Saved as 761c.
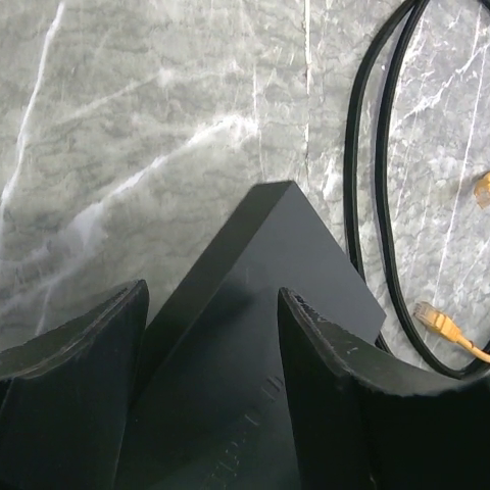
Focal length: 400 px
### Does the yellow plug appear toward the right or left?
Right.

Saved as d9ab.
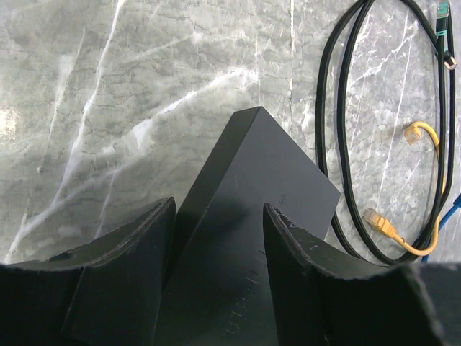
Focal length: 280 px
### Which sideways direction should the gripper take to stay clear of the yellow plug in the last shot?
Left.

